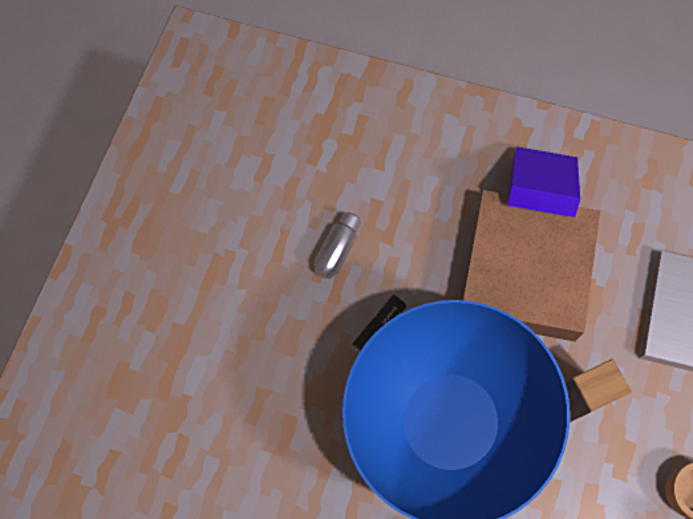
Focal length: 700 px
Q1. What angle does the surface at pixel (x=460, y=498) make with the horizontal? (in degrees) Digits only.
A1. 50

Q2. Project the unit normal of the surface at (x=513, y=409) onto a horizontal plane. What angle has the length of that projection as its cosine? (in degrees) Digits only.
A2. 49

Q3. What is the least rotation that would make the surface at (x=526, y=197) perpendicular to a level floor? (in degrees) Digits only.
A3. 38

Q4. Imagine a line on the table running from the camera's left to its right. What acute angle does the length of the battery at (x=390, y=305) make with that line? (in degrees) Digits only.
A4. 50

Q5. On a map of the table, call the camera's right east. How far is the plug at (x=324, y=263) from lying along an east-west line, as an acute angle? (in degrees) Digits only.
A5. 63

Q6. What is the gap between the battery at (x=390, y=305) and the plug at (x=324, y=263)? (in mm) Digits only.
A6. 44

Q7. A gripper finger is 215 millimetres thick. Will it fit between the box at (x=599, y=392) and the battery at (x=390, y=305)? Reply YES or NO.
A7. NO

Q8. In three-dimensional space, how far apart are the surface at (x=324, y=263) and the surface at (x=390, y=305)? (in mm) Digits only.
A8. 61

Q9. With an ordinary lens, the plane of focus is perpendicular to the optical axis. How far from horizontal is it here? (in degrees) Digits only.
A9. 20

